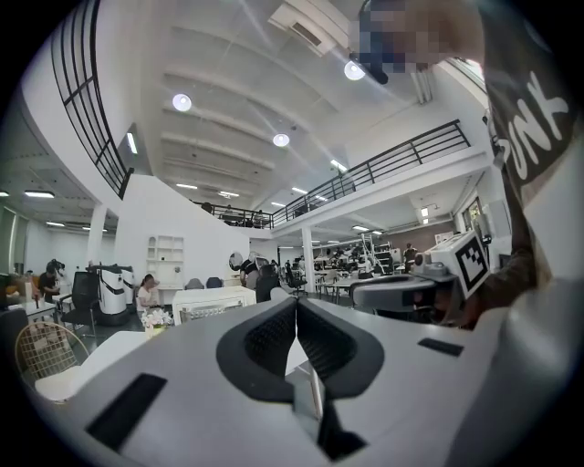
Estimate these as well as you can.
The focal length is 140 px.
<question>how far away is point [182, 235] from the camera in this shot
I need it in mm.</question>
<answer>3203</answer>
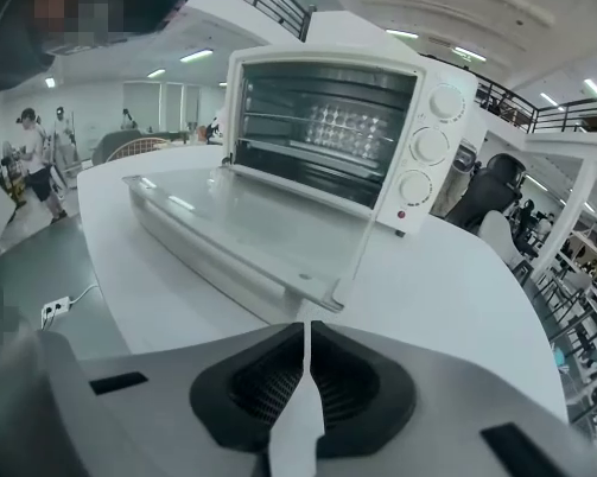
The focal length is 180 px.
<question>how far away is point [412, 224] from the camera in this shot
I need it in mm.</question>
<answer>258</answer>
